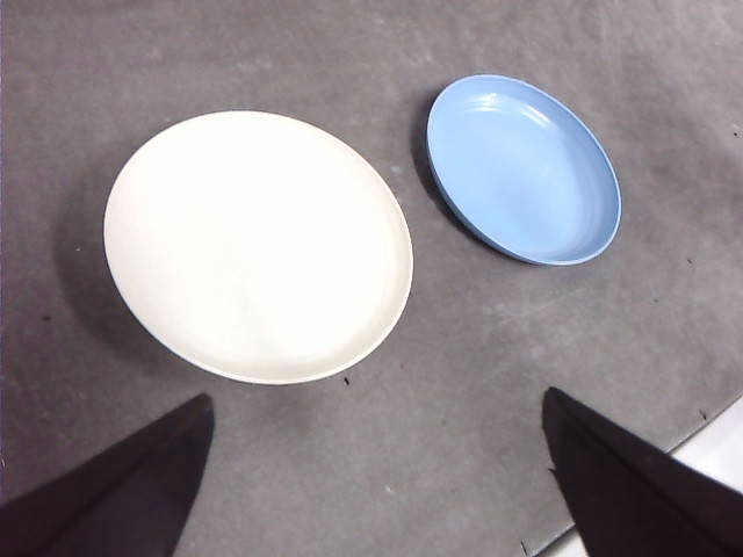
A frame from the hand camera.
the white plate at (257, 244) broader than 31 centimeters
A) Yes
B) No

B)

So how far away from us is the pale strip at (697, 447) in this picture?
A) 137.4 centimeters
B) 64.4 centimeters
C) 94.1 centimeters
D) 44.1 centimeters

D)

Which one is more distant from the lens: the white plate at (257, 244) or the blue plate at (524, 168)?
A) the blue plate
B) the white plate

A)

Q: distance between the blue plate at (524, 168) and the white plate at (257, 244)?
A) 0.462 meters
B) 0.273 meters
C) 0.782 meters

B)

